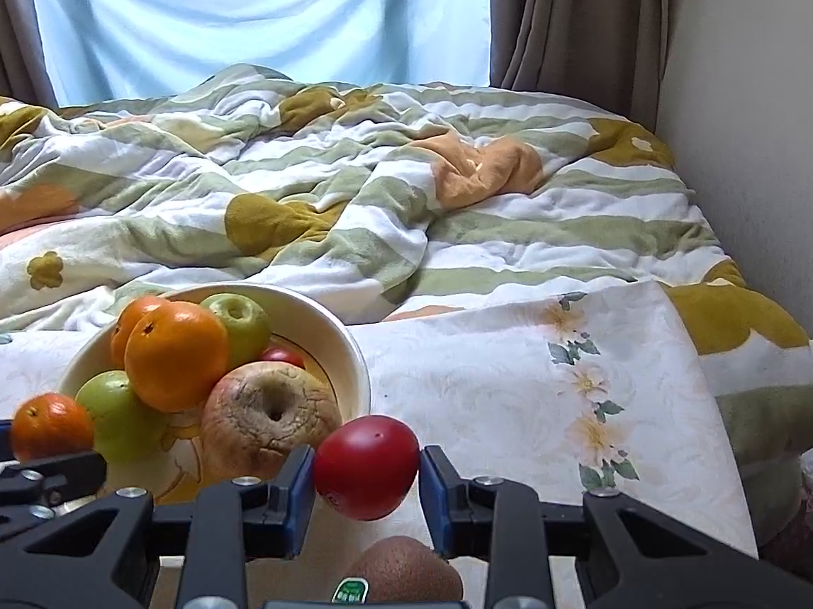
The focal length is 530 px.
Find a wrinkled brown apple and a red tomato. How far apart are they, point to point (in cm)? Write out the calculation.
Wrinkled brown apple: pixel (264, 410), depth ≈ 24.0 cm
Red tomato: pixel (366, 464), depth ≈ 12.9 cm
Difference across the image ≈ 4.6 cm
Depth difference = 24.0 - 12.9 = 11.1 cm
Distance = √(difference across the image² + depth difference²) = √(4.6² + 11.1²) = 12.0 cm
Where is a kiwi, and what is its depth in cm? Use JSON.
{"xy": [401, 570], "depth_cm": 20.3}
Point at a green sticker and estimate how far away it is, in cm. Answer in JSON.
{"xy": [354, 589], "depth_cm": 20.2}
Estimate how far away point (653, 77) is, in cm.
103.5
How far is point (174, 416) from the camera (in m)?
0.306
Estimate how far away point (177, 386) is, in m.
0.246
